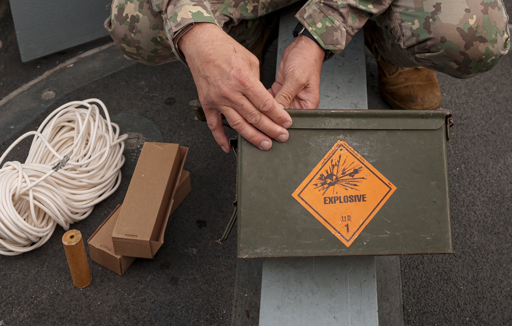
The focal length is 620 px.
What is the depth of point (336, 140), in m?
0.831
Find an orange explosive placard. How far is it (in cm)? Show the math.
Position in the image: (344, 192)
Edges: (339, 140), (349, 245)
Apparent size = sqrt((349 - 339)**2 + (245 - 140)**2) = 105 px
True size ~ 14.0 cm
Depth = focal length * true size / apparent size = 620 * 14.0 / 105 = 82.7 cm
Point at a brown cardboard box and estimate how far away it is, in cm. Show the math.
Position in the image: (148, 200)
Edges: (129, 255), (167, 144)
Apparent size = sqrt((167 - 129)**2 + (255 - 144)**2) = 117 px
True size ~ 18.9 cm
Depth = focal length * true size / apparent size = 620 * 18.9 / 117 = 100.2 cm
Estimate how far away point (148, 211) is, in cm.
97.6
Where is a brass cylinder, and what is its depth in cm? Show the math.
Position in the image: (77, 258)
Edges: (70, 230), (84, 287)
Apparent size = sqrt((84 - 70)**2 + (287 - 230)**2) = 59 px
True size ~ 9.0 cm
Depth = focal length * true size / apparent size = 620 * 9.0 / 59 = 94.6 cm
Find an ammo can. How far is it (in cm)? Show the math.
Position in the image: (347, 186)
Edges: (238, 203), (447, 171)
Apparent size = sqrt((447 - 238)**2 + (203 - 171)**2) = 211 px
True size ~ 28.0 cm
Depth = focal length * true size / apparent size = 620 * 28.0 / 211 = 82.3 cm
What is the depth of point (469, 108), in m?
1.214
